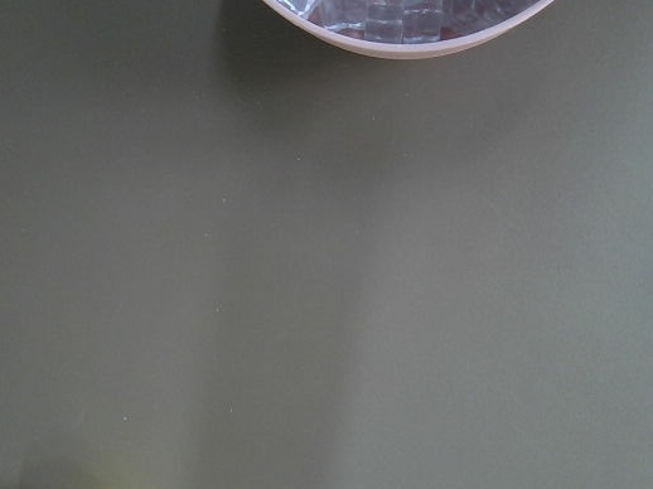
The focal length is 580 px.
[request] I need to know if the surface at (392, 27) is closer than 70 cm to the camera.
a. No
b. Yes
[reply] b
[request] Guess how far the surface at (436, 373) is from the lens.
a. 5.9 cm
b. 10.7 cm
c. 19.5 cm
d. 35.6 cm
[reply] d
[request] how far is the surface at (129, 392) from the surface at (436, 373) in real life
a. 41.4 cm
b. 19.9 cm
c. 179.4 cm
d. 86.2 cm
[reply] b
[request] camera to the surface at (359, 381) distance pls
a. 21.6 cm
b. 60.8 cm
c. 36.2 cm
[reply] c
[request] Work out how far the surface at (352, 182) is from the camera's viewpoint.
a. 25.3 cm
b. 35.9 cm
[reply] b
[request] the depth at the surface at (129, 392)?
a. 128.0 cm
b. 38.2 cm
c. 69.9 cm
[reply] b
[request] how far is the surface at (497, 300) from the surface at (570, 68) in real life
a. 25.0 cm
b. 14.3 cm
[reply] b
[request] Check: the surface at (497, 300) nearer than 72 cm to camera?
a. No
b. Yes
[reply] b
